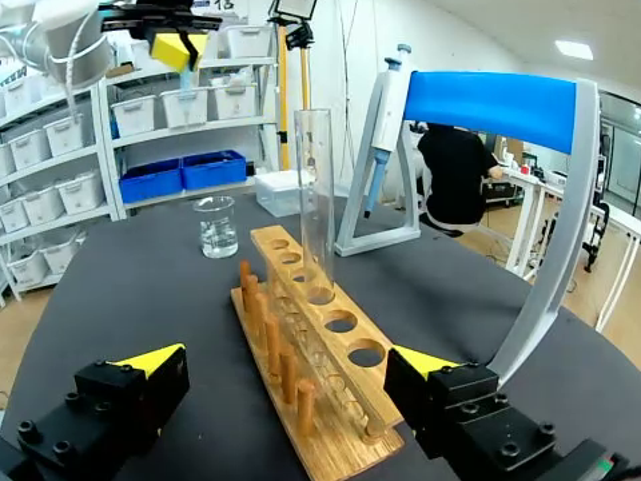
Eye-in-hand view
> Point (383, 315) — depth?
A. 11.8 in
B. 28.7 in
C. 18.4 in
A
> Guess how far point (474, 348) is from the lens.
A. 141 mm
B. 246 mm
B
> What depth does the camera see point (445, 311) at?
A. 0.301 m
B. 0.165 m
A
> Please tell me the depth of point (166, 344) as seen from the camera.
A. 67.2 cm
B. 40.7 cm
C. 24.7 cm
C
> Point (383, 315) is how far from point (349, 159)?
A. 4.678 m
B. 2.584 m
B
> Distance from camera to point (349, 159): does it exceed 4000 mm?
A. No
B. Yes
A
